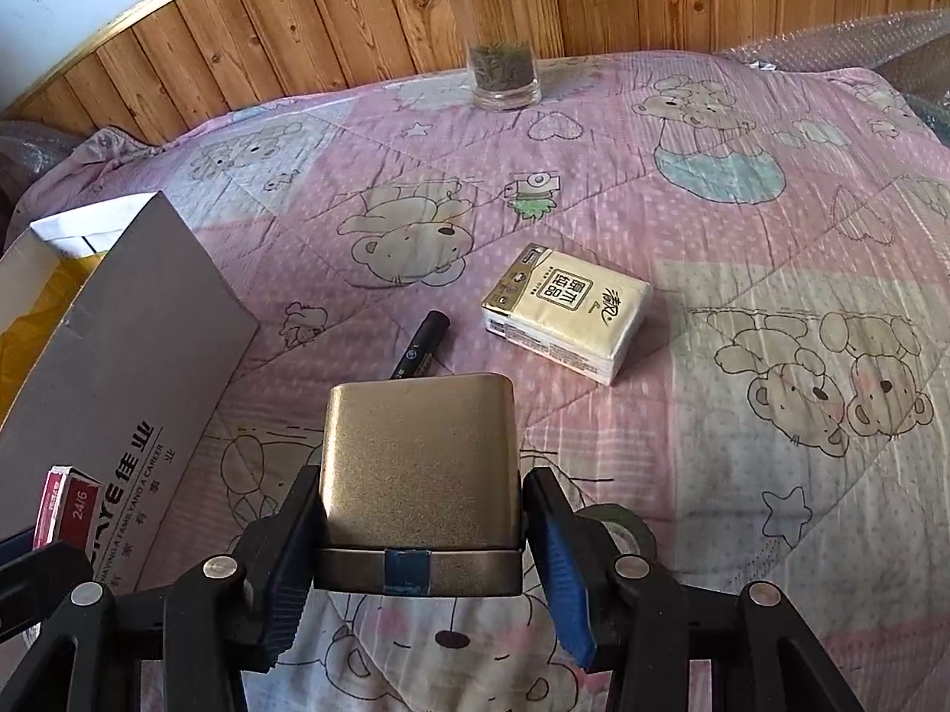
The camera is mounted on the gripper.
closest to lens, the jar or the tape roll: The tape roll.
the gold tin span across: 45 millimeters.
the marker/the gold tin closer to camera: The gold tin.
depth at the staple box: 104 millimeters.
